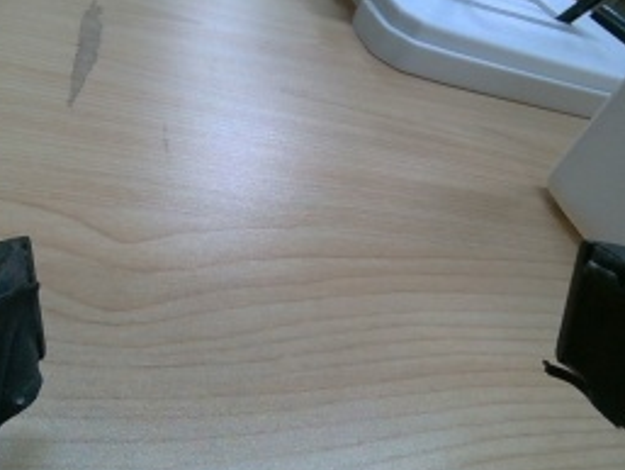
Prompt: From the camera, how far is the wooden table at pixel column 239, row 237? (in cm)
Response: 17.1 cm.

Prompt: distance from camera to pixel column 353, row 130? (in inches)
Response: 10.0 in.

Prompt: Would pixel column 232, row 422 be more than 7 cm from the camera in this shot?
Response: Yes.

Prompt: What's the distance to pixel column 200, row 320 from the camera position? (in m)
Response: 0.141 m.

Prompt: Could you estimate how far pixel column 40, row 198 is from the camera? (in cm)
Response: 15.1 cm.

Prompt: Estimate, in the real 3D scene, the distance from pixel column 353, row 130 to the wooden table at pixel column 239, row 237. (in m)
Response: 0.105 m.

